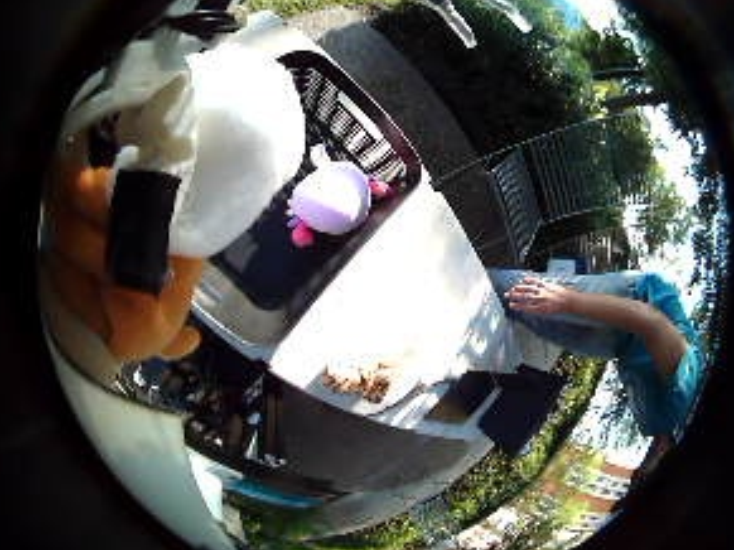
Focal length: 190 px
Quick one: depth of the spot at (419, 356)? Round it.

Roughly 52 centimetres

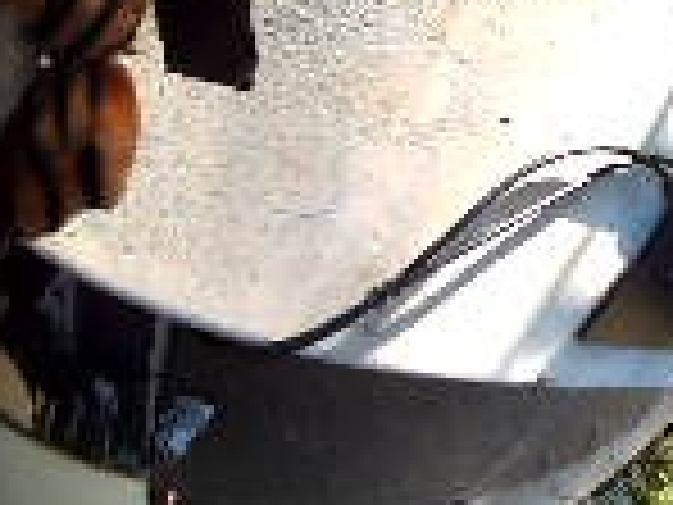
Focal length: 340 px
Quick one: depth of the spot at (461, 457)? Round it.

Roughly 139 centimetres

